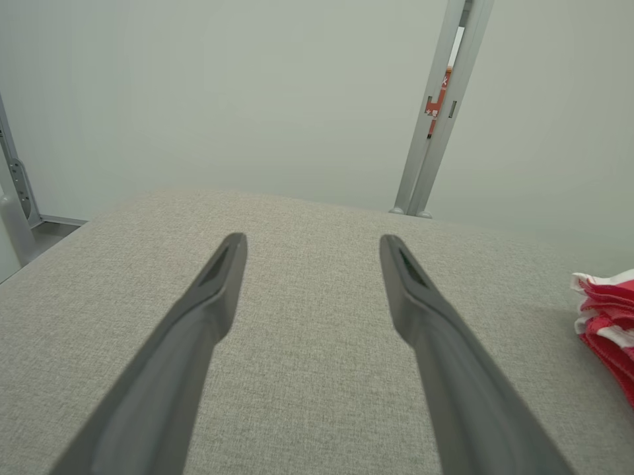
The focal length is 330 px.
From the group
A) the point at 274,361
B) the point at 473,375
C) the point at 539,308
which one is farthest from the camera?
the point at 539,308

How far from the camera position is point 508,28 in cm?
58.8

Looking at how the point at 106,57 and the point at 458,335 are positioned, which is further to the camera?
the point at 106,57

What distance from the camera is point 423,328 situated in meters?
0.077

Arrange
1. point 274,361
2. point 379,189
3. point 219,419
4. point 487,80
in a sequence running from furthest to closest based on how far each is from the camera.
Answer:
point 379,189 > point 487,80 > point 274,361 > point 219,419

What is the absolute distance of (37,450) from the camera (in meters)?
0.167

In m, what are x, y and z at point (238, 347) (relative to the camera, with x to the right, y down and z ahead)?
(-0.058, 0.081, 0.235)

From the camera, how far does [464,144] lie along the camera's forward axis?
703 mm

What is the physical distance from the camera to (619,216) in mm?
761

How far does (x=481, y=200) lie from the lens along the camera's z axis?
0.765 m

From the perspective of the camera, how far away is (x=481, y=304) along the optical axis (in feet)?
1.004

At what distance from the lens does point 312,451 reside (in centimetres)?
18.6

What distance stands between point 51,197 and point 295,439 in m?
0.967

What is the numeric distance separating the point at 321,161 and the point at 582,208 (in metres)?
0.619

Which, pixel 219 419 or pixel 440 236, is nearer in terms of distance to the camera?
pixel 219 419

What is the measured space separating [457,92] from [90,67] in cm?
78.1

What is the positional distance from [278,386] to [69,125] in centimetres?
83.6

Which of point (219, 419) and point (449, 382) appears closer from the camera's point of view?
point (449, 382)

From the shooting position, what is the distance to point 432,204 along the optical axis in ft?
2.562

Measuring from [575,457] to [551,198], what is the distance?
707mm

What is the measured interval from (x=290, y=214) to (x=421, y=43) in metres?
0.462

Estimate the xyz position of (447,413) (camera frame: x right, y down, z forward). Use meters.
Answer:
(0.025, 0.034, 0.063)

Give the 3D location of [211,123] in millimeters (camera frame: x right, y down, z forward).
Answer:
(-238, -257, 704)
